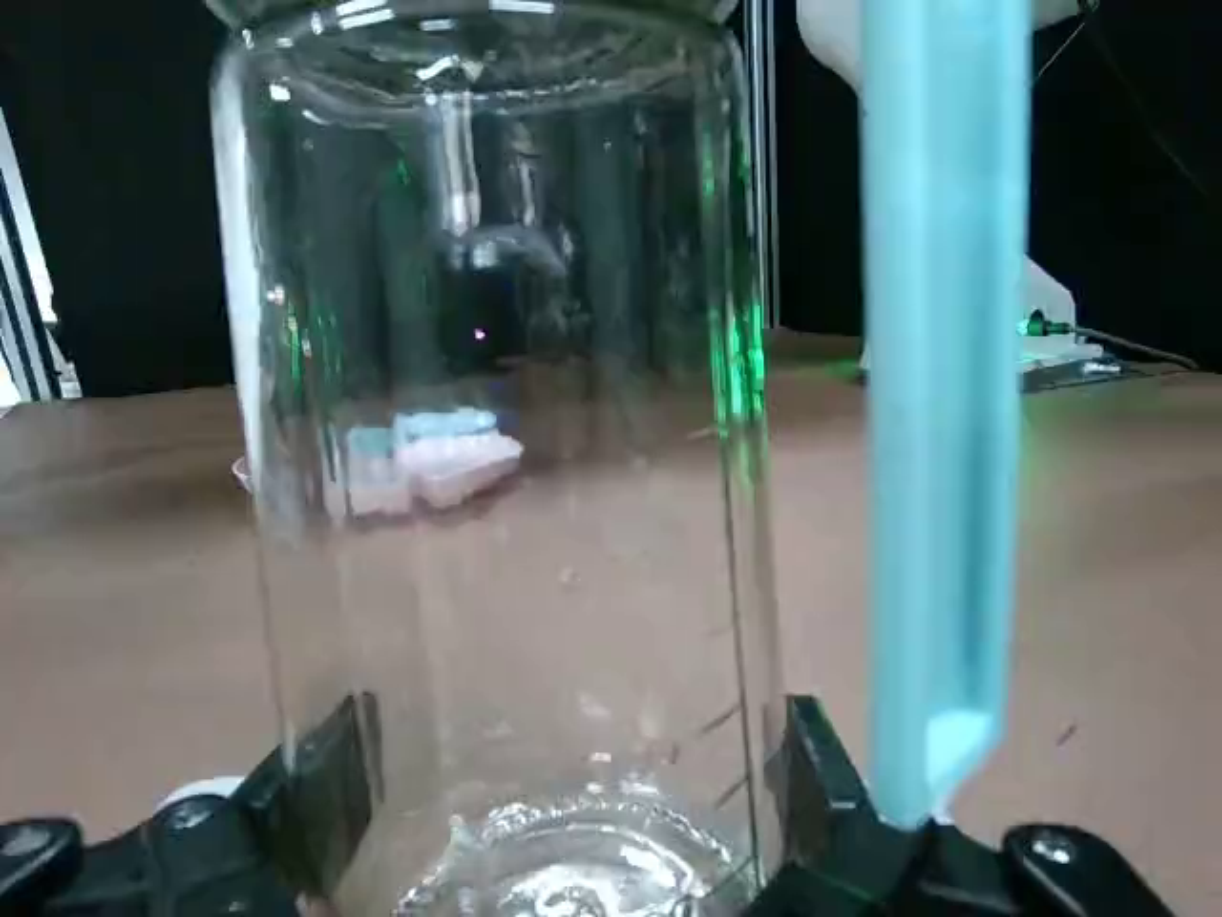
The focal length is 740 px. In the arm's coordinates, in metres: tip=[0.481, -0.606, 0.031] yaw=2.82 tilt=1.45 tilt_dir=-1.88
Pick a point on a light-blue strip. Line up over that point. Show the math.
Light-blue strip: at (936, 383)
Going straight down, the gripper lands at: (591, 843)
Gap right in the image ≈ 0.055 m
Gap up in the image ≈ -0.048 m (as if seen from straight overhead; perspective puts the point's pixel above the landing spot)
Image right, in the arm's axes = (cos(yaw), sin(yaw)) = (cos(2.82), sin(2.82)) = (-0.949, 0.316)
Image up, in the arm's axes = (-sin(yaw), cos(yaw)) = (-0.316, -0.949)
Move = gap right * image right + gap up * image up = 0.055 * (-0.949, 0.316) + (-0.048) * (-0.316, -0.949) = (-0.037, 0.063) m
Goal = tip + move = (0.481, -0.606) + (-0.037, 0.063) = (0.444, -0.543) m
Distance to move = sqrt((-0.037)^2 + 0.063^2) = 0.073 m
Lined up before the move (within 0.02 m)? 0.073 >= 0.02, so no
